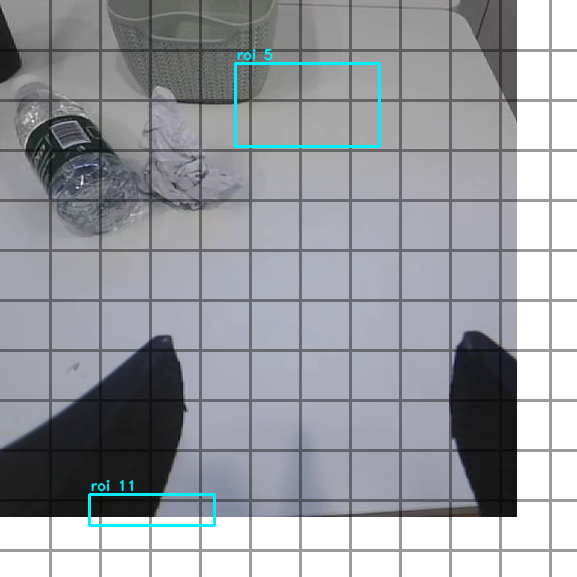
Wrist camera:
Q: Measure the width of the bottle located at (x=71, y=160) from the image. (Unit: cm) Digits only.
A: 5.6
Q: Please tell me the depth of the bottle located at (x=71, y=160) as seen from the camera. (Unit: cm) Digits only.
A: 38.7
